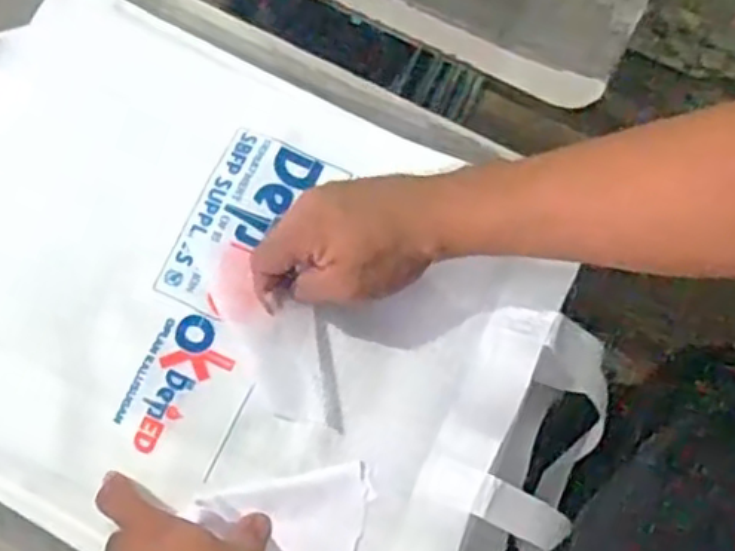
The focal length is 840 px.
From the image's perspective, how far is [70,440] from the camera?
0.500 meters

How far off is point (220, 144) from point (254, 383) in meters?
0.167

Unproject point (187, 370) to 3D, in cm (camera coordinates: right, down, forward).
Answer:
(-11.3, 6.0, 51.7)

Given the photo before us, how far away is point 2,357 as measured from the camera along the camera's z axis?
1.672ft

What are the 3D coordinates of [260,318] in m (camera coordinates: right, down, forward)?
(-0.068, 0.027, 0.522)

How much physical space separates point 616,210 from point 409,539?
21.1 cm

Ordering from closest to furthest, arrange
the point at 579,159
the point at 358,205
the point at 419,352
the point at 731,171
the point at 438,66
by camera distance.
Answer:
the point at 731,171 → the point at 579,159 → the point at 358,205 → the point at 419,352 → the point at 438,66

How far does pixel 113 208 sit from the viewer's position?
1.786 ft

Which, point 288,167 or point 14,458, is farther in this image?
point 288,167

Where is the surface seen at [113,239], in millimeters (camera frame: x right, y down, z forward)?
(-167, -24, 538)

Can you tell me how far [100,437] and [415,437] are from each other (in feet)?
0.634

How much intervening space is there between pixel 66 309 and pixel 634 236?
338mm

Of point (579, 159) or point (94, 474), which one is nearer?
point (579, 159)

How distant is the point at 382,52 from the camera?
0.629 m

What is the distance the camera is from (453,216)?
45.4cm

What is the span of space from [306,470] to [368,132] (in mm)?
232

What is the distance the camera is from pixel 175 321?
52.8 cm

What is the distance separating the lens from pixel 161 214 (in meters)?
0.547

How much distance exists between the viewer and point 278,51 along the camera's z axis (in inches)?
23.89

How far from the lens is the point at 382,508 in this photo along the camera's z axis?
1.605ft

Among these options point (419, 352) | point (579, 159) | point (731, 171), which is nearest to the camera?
point (731, 171)

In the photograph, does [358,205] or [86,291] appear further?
[86,291]

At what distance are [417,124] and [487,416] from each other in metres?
0.212
